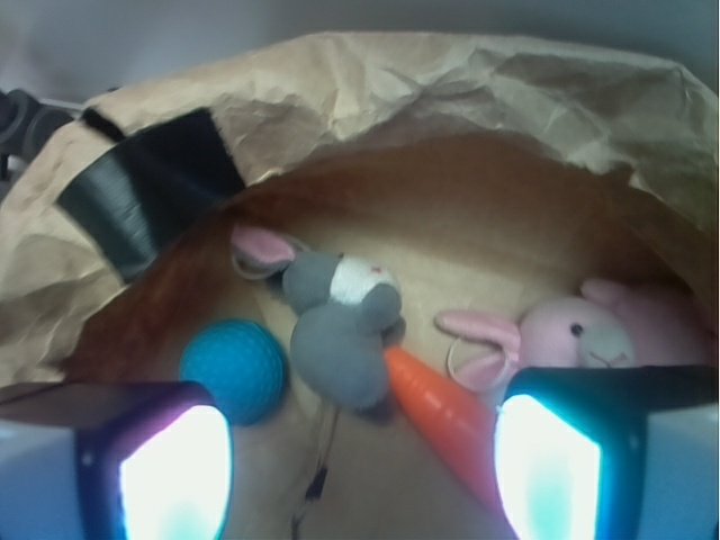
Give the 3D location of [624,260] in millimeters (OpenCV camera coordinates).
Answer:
(104, -6, 130)

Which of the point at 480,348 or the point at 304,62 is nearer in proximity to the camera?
the point at 304,62

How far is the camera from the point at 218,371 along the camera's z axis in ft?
0.470

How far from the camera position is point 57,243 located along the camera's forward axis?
2.90 inches

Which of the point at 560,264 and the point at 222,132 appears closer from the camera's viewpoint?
the point at 222,132

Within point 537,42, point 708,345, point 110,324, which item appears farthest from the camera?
point 110,324

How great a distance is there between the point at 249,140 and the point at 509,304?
121mm

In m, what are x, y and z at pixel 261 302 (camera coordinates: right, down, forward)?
(-0.037, 0.012, 0.173)

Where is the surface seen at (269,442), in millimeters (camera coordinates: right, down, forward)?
(-31, 73, 159)

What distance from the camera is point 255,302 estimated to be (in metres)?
0.173

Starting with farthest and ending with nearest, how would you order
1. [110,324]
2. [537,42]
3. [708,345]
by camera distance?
[110,324] → [708,345] → [537,42]

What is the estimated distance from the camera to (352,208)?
0.165 metres

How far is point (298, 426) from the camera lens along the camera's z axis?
15.9cm

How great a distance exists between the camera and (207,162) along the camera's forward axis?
82 millimetres

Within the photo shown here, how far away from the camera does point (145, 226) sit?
77mm

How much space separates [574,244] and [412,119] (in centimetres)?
9.3

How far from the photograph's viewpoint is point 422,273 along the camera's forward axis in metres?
0.162

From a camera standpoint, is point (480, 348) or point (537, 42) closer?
point (537, 42)

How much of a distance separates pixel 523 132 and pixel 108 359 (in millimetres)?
171

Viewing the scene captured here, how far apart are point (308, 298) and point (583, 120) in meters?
0.108

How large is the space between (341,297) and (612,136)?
0.100 metres

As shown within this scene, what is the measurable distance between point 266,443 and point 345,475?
0.037m

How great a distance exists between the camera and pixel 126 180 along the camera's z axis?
0.242 feet
